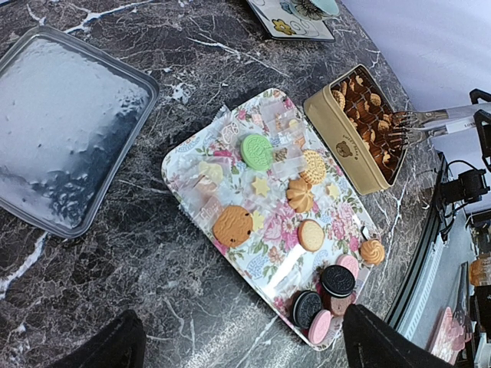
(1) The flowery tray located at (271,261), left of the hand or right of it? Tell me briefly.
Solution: The answer is right.
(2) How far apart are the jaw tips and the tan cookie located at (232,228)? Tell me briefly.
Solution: My estimate: 170 millimetres.
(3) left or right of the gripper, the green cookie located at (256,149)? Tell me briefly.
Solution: Confirmed: right.
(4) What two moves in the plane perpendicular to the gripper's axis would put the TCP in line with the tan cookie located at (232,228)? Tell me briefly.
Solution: You'd move 9 millimetres left and 59 millimetres down.
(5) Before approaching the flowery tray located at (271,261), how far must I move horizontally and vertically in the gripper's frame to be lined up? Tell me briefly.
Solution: Move 33 millimetres right and 104 millimetres down.
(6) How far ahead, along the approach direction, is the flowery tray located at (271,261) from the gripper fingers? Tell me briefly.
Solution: Close to 161 millimetres.
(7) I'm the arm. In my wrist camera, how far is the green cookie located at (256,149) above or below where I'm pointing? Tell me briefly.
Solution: It's 3 millimetres up.
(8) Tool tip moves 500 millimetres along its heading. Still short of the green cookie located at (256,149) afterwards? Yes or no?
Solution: no
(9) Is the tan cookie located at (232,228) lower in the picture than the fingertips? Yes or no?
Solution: No.
